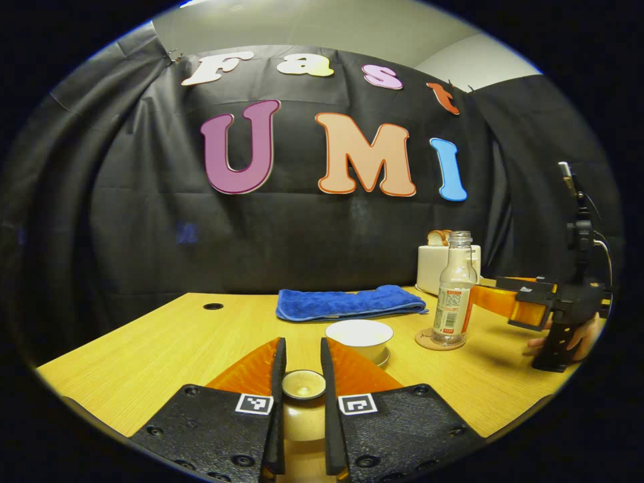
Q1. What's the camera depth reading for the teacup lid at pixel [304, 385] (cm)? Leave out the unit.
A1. 9.3

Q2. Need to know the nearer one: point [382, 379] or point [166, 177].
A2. point [382, 379]

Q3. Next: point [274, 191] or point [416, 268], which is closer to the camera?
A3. point [274, 191]

